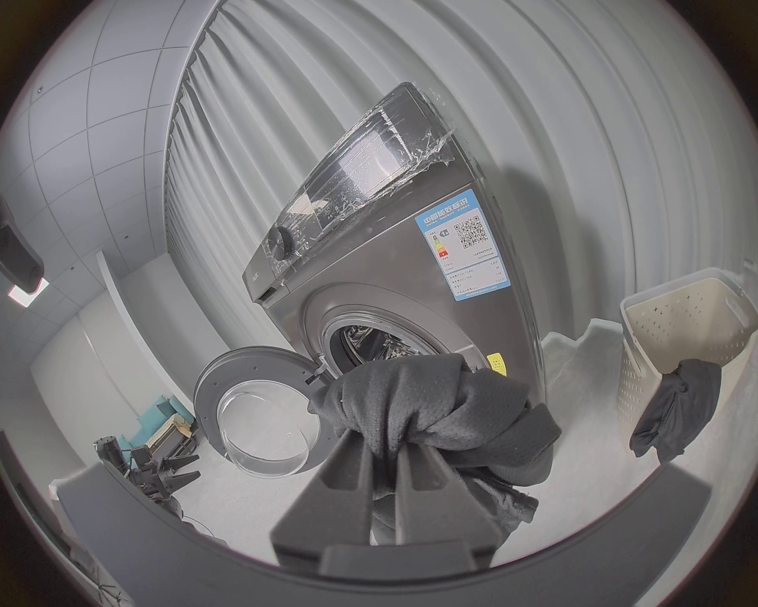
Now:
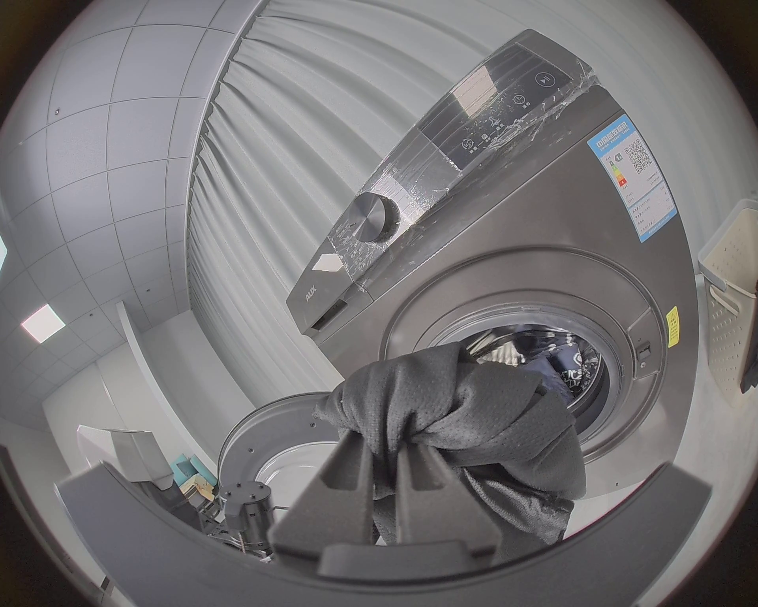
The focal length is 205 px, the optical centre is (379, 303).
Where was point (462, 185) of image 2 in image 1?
[324, 238]
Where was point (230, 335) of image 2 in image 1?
[206, 280]
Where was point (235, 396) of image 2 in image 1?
[209, 336]
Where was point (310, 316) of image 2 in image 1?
[255, 293]
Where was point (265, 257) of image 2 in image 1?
[237, 212]
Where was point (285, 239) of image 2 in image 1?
[256, 199]
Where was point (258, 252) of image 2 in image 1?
[231, 207]
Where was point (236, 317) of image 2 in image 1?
[212, 264]
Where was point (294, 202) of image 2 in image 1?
[265, 166]
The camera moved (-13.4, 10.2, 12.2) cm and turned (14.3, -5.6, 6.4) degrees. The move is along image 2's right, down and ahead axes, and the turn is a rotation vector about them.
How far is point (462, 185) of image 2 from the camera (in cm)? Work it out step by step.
Match in image 1: (324, 238)
Lens distortion: too large to triangulate
Depth ~ 17.2 cm
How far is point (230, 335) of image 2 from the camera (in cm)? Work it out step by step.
Match in image 1: (206, 280)
Lens distortion: too large to triangulate
Depth ~ 220.6 cm
